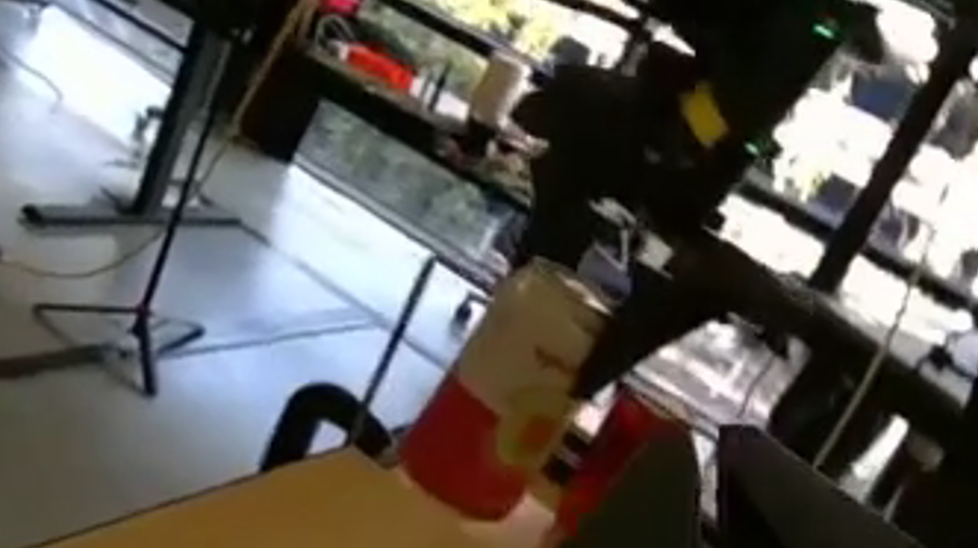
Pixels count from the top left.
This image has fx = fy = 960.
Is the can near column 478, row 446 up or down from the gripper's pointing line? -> Down
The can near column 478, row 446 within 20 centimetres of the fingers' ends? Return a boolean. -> False
